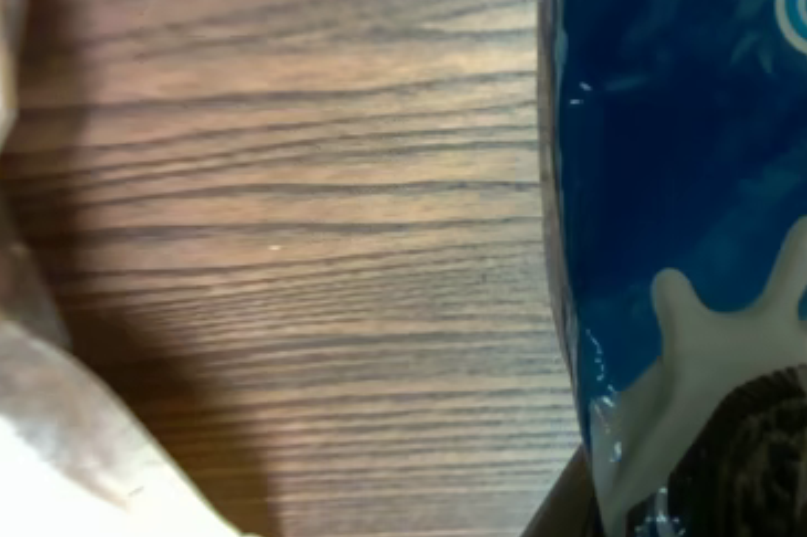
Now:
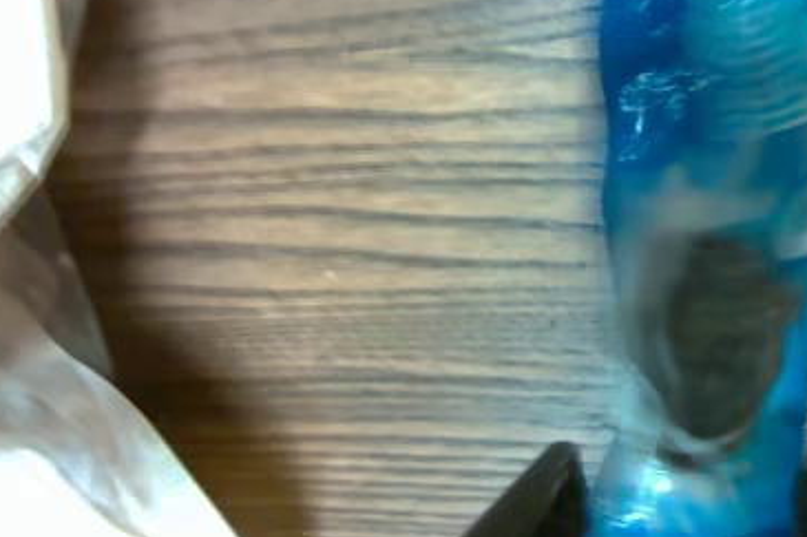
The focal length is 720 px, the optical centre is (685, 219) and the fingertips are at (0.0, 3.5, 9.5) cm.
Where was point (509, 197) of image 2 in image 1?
[434, 162]
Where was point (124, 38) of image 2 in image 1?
[63, 37]
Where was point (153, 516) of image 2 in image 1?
[118, 477]
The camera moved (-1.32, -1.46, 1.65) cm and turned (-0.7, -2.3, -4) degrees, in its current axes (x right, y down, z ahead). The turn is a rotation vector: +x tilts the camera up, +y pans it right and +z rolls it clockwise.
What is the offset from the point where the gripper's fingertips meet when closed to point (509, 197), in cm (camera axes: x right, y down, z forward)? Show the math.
In image 1: (434, 162)
Lens distortion: small
Corrected for the turn = (434, 162) rotated by (0.7, 2.3, 4) degrees = (470, 138)
Disparity in y = 138 - 197 = -59 px
Pixels from centre = 138 - 219 = -81 px
Depth = (focal length * move down - pixels from centre * move ahead) / disparity = (720 * (-1.46) - (-81) * 1.65) / (-59) = (-1051.2 - (-133.65)) / (-59) = -917.55 / (-59) = 15.6 cm
Right of the camera = (x - centre x) * depth / focal length = (509 - 685) * 15.6 / 720 = -3.8 cm
Down from the camera = (y - centre y) * depth / focal length = (197 - 219) * 15.6 / 720 = -0.5 cm
From the fingertips = (right, down, depth) - fingertips = (-3.8, -0.5, 15.6) - (0.0, 3.5, 9.5) = (-3.8, -4.0, 6.1) cm
Between the fingers? no
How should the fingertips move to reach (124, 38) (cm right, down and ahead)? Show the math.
In image 1: (63, 37)
Lens distortion: small
Corrected for the turn = (63, 37) rotated by (0.7, 2.3, 4) degrees = (124, -7)
Disparity in y = -7 - 38 = -45 px
Pixels from centre = -7 - 219 = -226 px
Depth = (focal length * move down - pixels from centre * move ahead) / disparity = (720 * (-1.46) - (-226) * 1.65) / (-45) = (-1051.2 - (-372.9)) / (-45) = -678.3 / (-45) = 15.1 cm
Right of the camera ≈ -12.0 cm
Down from the camera ≈ -3.8 cm
From the fingertips = (right, down, depth) - fingertips = (-12.0, -3.8, 15.1) - (0.0, 3.5, 9.5) = (-12.0, -7.3, 5.6) cm
Between the fingers? no
